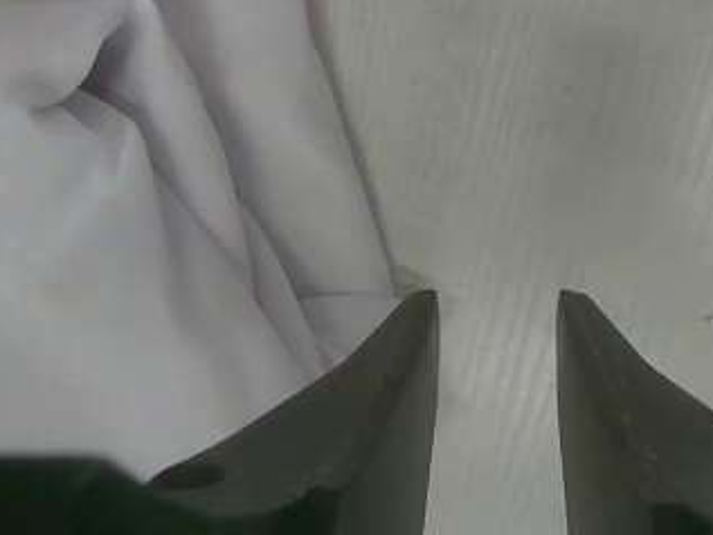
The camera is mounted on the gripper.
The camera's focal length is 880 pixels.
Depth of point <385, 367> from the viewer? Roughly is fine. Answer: 4in.
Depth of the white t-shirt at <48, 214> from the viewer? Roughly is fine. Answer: 9in.
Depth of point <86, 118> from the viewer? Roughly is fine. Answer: 9in.
